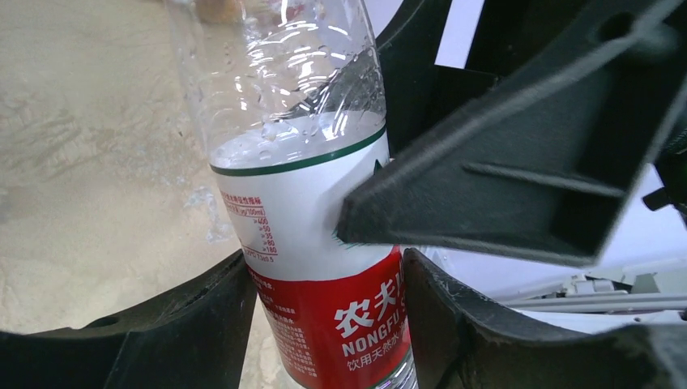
**What's the distance between the spot at pixel (289, 67) and the spot at pixel (531, 115)?
A) 3.4 centimeters
B) 6.5 centimeters**
B

**Report the point-to-point distance between the spot at pixel (416, 298) and the spot at pixel (403, 207).
A) 6.1 centimeters
B) 4.3 centimeters**
B

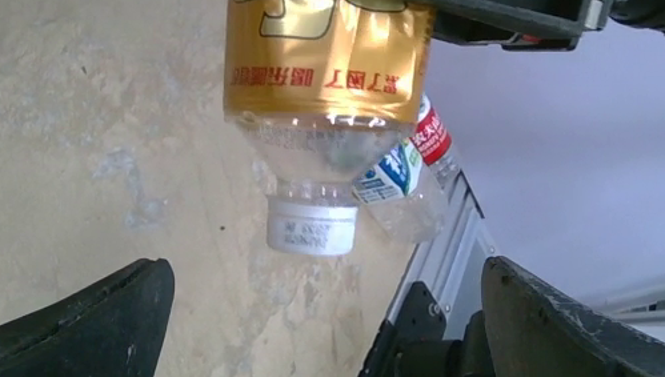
**What's the distance between the spot at pixel (237, 356) and the spot at pixel (173, 128)?
A) 77.4 centimeters
B) 17.0 centimeters
C) 165.1 centimeters
D) 36.3 centimeters**
B

**Report the point-to-point distance between the spot at pixel (260, 315) and the spot at pixel (156, 300).
A) 51.4 centimeters
B) 31.5 centimeters**
B

